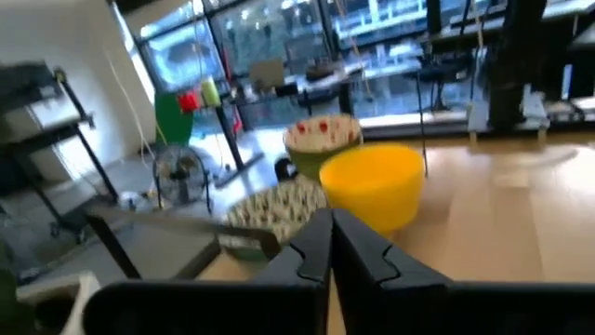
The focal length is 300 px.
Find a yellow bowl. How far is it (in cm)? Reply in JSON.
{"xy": [373, 175], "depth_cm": 38.2}
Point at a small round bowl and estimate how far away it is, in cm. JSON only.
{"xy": [323, 135], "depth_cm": 50.8}
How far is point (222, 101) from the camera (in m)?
2.542
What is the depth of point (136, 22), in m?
3.967
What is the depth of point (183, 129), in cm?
393.3
